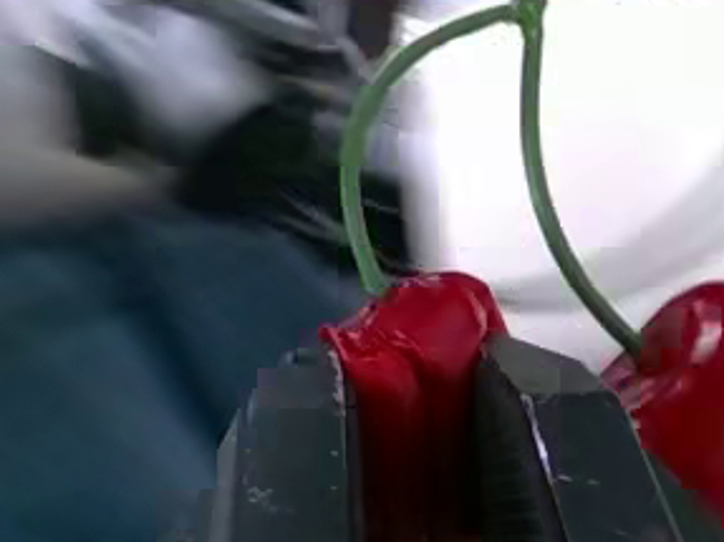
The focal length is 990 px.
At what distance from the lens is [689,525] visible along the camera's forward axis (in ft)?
0.220

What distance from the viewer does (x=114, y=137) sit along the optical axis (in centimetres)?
32.7

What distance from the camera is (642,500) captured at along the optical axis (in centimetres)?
6.8

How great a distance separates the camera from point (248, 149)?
342 mm

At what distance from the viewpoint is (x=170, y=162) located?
335 millimetres

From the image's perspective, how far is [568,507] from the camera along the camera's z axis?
67 mm

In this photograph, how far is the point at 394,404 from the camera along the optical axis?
8.6 cm

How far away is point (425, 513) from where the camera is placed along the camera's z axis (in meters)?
0.089
